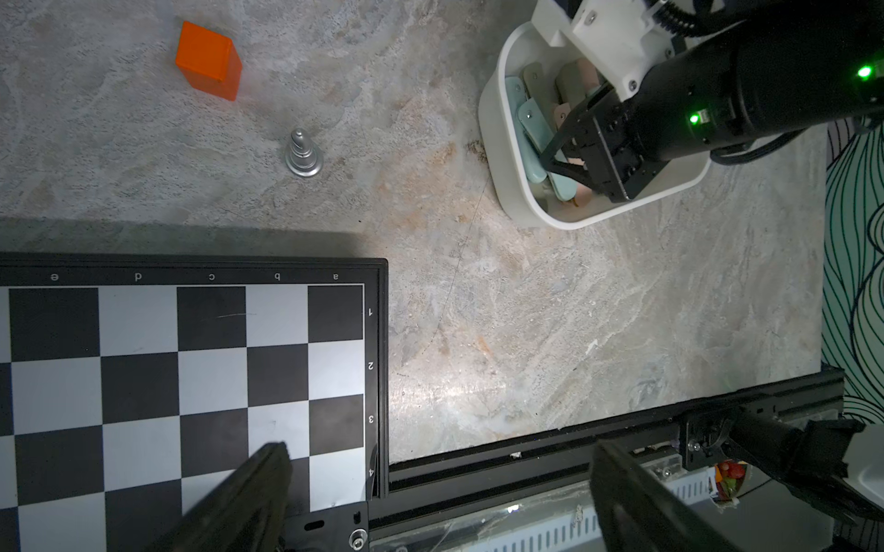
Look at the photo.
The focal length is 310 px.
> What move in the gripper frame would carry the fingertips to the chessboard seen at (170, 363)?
17.0 cm to the left, 4.5 cm down and 9.3 cm forward
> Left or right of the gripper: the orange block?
left
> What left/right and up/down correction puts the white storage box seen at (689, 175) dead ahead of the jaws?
26.2 cm to the right and 3.5 cm up
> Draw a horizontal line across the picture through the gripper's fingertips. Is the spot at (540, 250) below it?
no
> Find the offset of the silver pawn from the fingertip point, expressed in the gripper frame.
9.7 cm to the left, 6.4 cm up and 17.6 cm forward
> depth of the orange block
20.8 cm
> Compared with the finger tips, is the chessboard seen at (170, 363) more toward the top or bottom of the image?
top
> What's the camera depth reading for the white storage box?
32.1 cm
